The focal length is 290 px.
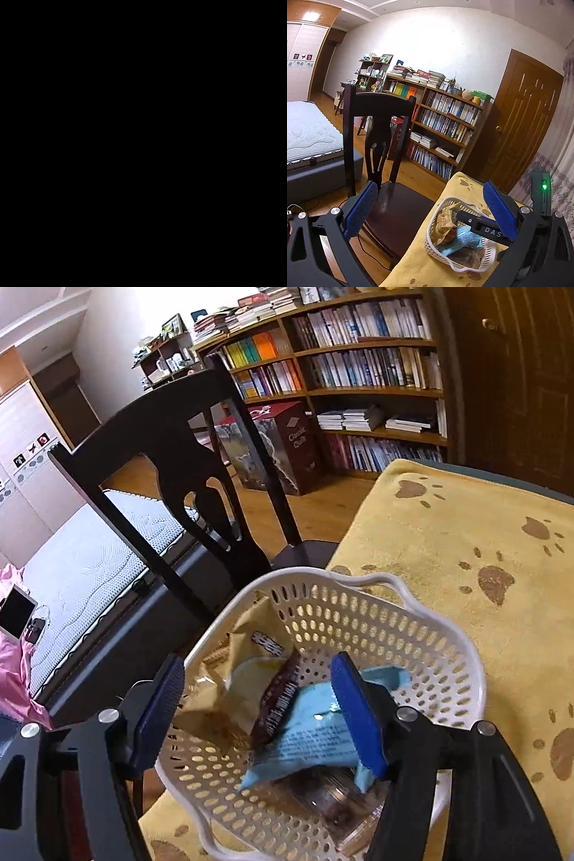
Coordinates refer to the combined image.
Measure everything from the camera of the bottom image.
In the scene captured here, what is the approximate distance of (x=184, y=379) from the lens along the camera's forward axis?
1.512 ft

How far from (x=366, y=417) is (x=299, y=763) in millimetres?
1634

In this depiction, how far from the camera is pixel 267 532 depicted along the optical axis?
5.320 ft

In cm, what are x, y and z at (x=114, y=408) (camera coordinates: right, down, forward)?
(-255.6, -259.8, 332.5)

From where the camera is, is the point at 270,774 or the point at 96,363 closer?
the point at 270,774

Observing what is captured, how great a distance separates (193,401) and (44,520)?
3468mm

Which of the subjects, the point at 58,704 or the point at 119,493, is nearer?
the point at 58,704

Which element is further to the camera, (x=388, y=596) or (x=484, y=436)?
(x=484, y=436)

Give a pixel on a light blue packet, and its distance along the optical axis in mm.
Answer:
(307, 739), 127 mm

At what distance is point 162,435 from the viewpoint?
47.1 centimetres

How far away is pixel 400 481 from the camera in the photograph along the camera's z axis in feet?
1.09

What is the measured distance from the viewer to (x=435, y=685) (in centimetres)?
16.1

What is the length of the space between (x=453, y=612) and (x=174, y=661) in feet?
0.72

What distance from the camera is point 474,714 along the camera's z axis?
0.12m

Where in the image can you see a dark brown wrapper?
(279, 701)

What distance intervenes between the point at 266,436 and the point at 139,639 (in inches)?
49.33

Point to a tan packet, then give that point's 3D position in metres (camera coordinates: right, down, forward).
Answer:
[242, 650], at (-0.024, 0.042, 0.153)

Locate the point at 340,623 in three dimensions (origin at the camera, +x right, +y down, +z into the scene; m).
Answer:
(0.037, 0.034, 0.197)

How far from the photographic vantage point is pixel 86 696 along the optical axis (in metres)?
0.85

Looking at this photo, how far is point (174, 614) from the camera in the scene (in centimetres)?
110.5

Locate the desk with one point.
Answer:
(509,537)
